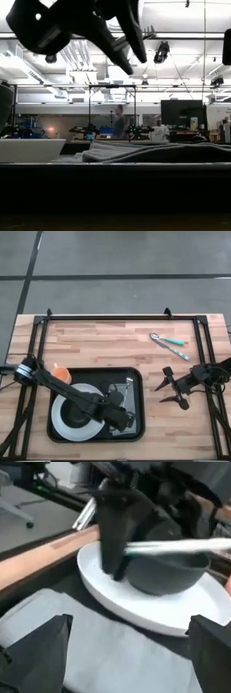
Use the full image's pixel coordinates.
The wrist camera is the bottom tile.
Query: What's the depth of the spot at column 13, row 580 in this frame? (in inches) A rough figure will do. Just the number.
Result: 15
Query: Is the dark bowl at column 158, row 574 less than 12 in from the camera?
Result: No.
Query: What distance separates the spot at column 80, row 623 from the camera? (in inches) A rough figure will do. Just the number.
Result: 13
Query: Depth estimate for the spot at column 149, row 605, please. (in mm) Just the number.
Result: 417
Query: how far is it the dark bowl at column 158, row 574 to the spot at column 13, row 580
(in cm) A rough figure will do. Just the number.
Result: 20
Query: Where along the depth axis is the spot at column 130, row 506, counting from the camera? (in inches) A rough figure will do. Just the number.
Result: 9
